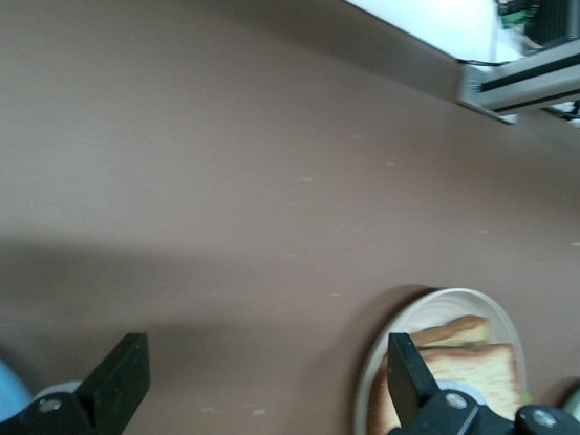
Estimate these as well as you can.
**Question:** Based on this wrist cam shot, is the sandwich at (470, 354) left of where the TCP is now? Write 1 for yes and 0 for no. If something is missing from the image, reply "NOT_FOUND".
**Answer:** 0

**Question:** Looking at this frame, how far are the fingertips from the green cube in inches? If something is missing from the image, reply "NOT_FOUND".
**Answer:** NOT_FOUND

